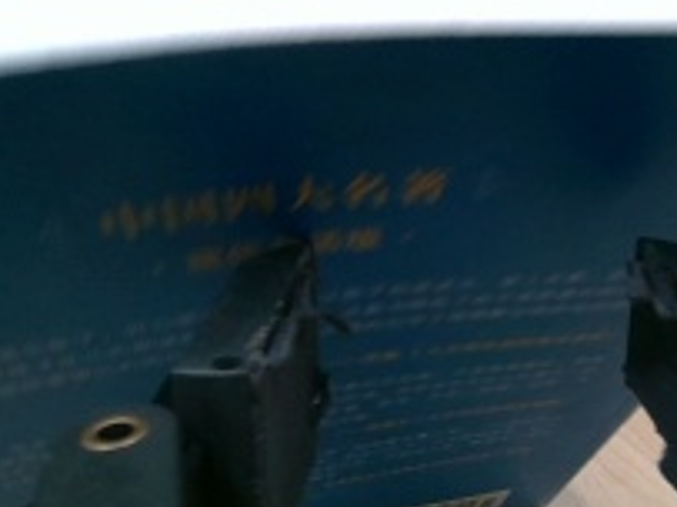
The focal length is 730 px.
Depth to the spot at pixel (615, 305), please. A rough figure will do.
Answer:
16 cm.
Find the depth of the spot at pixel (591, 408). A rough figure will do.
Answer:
21 cm.
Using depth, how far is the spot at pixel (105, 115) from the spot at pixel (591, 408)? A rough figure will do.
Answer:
16 cm.
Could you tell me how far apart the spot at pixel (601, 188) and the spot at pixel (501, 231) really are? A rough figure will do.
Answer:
2 cm.
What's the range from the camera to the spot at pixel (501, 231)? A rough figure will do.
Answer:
13 cm.
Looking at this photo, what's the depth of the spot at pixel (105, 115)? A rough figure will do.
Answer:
10 cm.
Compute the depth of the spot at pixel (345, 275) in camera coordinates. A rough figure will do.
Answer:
14 cm.
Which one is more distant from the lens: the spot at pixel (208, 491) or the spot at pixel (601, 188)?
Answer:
The spot at pixel (601, 188).
